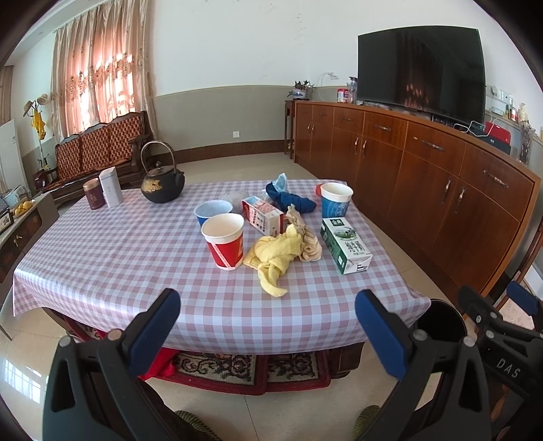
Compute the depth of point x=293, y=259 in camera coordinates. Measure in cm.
36.1 cm.
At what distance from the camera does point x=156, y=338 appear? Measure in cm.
7.8 cm.
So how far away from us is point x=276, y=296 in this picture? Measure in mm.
302 mm.
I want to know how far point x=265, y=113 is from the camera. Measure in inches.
97.7 in.
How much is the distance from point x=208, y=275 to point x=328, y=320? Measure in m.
0.215 m.
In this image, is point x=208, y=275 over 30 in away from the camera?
No.
